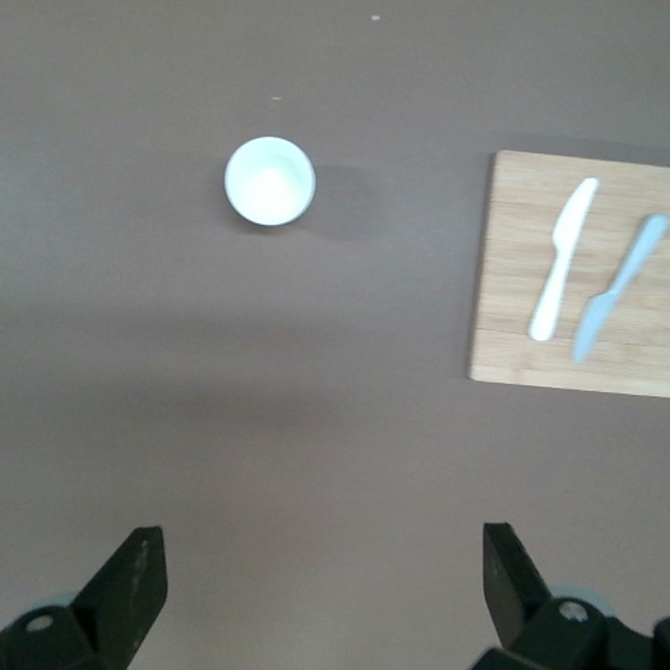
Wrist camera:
Distance from the claw tips to the cup is estimated at 43 cm.
